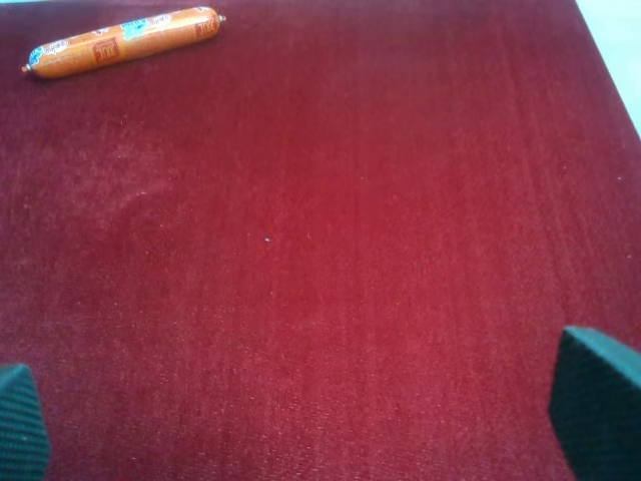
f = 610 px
(1) i need the depth for the spot at pixel (466,48)
I need it in inches. Leave out the unit.
Solution: 22.8
(2) Which is the far one, the spot at pixel (39,319) or the spot at pixel (234,22)?
Solution: spot at pixel (234,22)
(3) Seen from the camera, which is farther off, the spot at pixel (551,29) or the spot at pixel (30,274)?
Solution: spot at pixel (551,29)
(4) How far does the spot at pixel (245,368) lie from the point of view of this shot in inches? Leave out the unit.
Solution: 15.3
(5) Checking: how far is the spot at pixel (552,239) from my camera right now in inches? Leave out the unit.
Solution: 17.9
